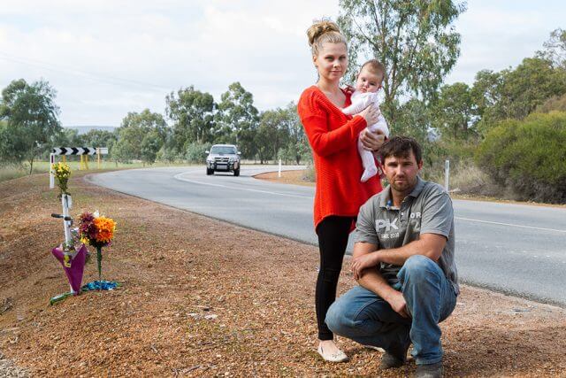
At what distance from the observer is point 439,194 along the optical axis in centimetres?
342

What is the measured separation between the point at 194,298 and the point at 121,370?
1553 mm

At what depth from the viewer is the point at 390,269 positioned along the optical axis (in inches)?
141

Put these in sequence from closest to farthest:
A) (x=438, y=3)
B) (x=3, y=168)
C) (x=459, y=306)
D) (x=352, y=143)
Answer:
(x=352, y=143), (x=459, y=306), (x=438, y=3), (x=3, y=168)

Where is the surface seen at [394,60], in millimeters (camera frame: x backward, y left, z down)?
(-27734, -5119, -5867)

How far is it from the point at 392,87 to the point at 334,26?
81.8 ft

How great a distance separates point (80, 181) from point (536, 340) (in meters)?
23.9

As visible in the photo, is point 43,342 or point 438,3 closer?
point 43,342

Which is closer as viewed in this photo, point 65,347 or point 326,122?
point 326,122

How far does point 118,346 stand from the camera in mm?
4246

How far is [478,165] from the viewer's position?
22.3m

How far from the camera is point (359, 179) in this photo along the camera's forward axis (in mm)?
3650

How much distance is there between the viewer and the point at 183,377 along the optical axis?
365cm

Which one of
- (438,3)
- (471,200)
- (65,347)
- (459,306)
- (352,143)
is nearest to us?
(352,143)

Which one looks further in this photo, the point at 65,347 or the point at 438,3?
the point at 438,3

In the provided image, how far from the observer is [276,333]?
173 inches

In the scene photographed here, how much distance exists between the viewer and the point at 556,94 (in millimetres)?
43719

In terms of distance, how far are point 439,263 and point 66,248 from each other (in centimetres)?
370

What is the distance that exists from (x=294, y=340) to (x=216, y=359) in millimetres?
629

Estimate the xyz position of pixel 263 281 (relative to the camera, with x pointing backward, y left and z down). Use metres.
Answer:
(-6.12, 0.19, 0.93)

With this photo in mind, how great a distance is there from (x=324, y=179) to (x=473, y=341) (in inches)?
62.3

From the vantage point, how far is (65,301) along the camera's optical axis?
5.50 metres

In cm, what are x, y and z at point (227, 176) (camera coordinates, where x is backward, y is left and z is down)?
(-3484, 318, -71)
